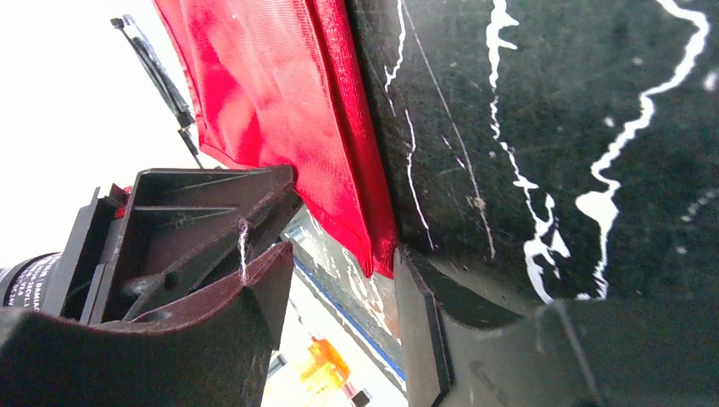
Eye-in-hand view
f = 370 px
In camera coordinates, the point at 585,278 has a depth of 8.0 cm.
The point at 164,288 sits 15.7 cm from the camera.
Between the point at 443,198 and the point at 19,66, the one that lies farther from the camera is the point at 19,66.
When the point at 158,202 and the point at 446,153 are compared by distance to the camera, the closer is the point at 446,153.
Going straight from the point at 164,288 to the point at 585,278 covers 15.6 cm.
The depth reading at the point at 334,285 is 32.9 cm.
